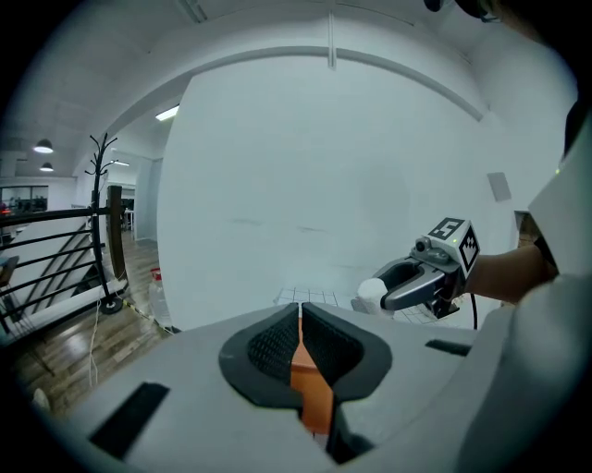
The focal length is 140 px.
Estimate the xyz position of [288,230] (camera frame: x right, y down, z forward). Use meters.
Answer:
(-0.045, -0.021, 0.640)

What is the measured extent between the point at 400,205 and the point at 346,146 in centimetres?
38.5

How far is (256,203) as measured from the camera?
2.089 ft

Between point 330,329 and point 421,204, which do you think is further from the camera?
point 421,204

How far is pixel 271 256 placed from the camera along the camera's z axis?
66.4 centimetres

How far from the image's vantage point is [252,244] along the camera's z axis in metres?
0.665

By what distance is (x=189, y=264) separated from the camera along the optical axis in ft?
2.375

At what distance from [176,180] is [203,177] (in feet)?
0.745

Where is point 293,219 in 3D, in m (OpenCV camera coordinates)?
(-0.020, -0.072, 0.632)

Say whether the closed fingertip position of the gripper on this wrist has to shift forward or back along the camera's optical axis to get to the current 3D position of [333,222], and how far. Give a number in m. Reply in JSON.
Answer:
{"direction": "forward", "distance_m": 0.508}

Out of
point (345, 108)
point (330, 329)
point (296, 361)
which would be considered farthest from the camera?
point (345, 108)

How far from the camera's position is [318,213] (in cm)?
61.9

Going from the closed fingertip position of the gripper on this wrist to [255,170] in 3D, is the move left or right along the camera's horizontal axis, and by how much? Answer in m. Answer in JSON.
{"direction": "left", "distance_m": 0.209}

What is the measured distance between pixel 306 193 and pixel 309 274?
0.384 metres

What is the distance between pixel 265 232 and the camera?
0.651 m

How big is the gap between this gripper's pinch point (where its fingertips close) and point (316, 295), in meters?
0.563

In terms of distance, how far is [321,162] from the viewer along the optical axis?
587mm

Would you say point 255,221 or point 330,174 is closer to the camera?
point 330,174

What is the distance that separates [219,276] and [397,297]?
81.2 centimetres

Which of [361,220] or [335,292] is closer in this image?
[361,220]

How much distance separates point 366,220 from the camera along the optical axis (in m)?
0.605

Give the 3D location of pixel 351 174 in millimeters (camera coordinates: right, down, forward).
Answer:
(245, -278, 583)

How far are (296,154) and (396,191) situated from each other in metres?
0.506

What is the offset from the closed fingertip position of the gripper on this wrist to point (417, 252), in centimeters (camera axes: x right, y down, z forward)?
(20.3, -2.2, 9.2)

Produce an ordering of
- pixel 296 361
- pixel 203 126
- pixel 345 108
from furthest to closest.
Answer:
pixel 203 126 > pixel 345 108 > pixel 296 361

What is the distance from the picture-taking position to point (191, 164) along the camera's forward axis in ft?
2.099

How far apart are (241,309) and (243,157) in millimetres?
825
